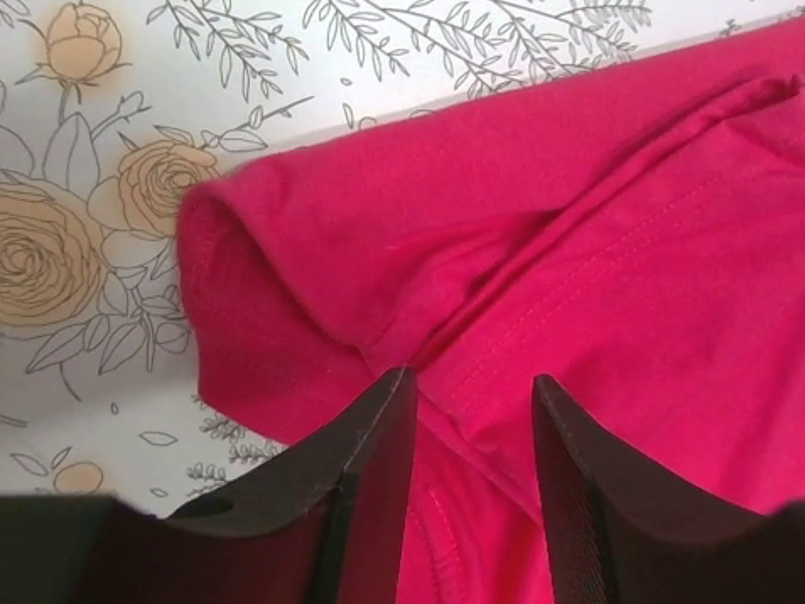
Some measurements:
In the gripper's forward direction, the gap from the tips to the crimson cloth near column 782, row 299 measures 2.6 in.
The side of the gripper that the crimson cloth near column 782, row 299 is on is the right.
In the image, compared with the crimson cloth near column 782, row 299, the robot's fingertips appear lower.
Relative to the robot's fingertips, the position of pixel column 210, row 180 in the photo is higher.
